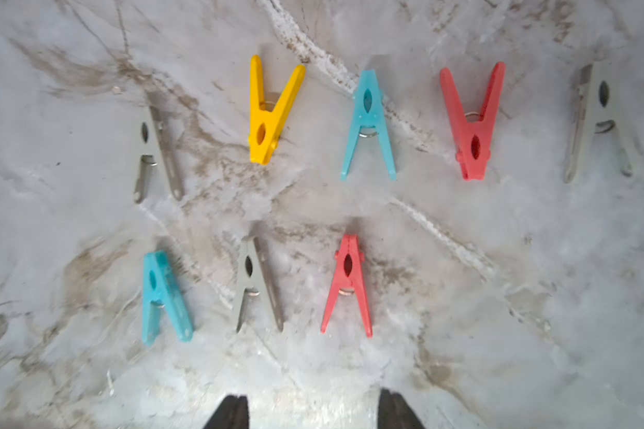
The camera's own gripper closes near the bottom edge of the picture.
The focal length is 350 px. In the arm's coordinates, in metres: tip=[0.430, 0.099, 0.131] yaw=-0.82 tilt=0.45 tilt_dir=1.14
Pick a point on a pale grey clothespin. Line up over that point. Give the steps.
Pale grey clothespin: at (161, 158)
Going straight down, the gripper lands at: (350, 296)
Offset right in the picture ≈ -0.112 m
Offset up in the picture ≈ 0.074 m
Picture right, in the arm's axes = (cos(yaw), sin(yaw)) = (cos(-0.82), sin(-0.82)) = (0.682, -0.731)
Picture up, in the arm's axes = (-sin(yaw), cos(yaw)) = (0.731, 0.682)
Move = offset right × picture right + offset up × picture up = -0.112 × (0.682, -0.731) + 0.074 × (0.731, 0.682) = (-0.022, 0.132) m
Target = tip + move = (0.430, 0.099) + (-0.022, 0.132) = (0.408, 0.231) m
Length of the move = √((-0.022)² + 0.132²) = 0.134 m
Lined up to begin with (within 0.02 m)? 0.134 ≥ 0.02, so no
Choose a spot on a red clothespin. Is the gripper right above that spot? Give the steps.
Red clothespin: at (472, 132)
Going straight down, the gripper lands at: (350, 296)
Offset right in the picture ≈ 0.061 m
Offset up in the picture ≈ 0.086 m
Picture right, in the arm's axes = (cos(yaw), sin(yaw)) = (cos(-0.82), sin(-0.82)) = (0.682, -0.731)
Picture up, in the arm's axes = (-sin(yaw), cos(yaw)) = (0.731, 0.682)
Move = offset right × picture right + offset up × picture up = 0.061 × (0.682, -0.731) + 0.086 × (0.731, 0.682) = (0.104, 0.014) m
Target = tip + move = (0.430, 0.099) + (0.104, 0.014) = (0.534, 0.113) m
Length of the move = √(0.104² + 0.014²) = 0.105 m
Lined up (within 0.02 m)? 0.105 ≥ 0.02, so no
